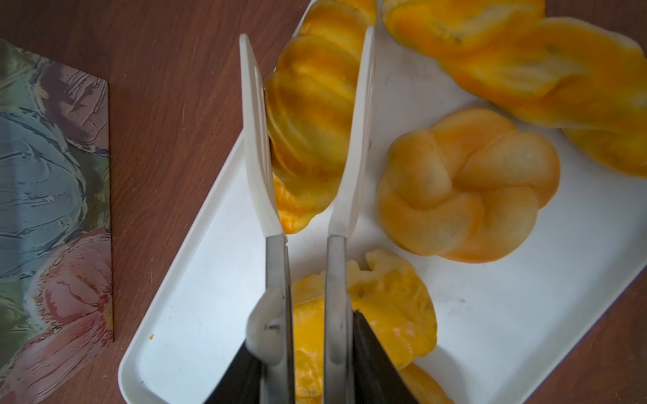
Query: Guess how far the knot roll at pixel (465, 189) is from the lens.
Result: Measured from the camera, the knot roll at pixel (465, 189) is 13 centimeters away.
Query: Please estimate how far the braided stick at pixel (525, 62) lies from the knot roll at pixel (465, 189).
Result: A straight line from the braided stick at pixel (525, 62) to the knot roll at pixel (465, 189) would be 6 centimeters long.
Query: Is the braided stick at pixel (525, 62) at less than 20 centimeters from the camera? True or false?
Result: True.
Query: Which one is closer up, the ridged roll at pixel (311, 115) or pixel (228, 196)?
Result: Weighing the ridged roll at pixel (311, 115) against pixel (228, 196) for camera distance, the nearer is the ridged roll at pixel (311, 115).
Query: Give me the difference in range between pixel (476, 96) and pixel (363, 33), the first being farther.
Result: Relative to the camera, pixel (476, 96) is deeper than pixel (363, 33) by 3 centimeters.
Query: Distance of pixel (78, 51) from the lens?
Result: Pixel (78, 51) has a depth from the camera of 17 centimeters.
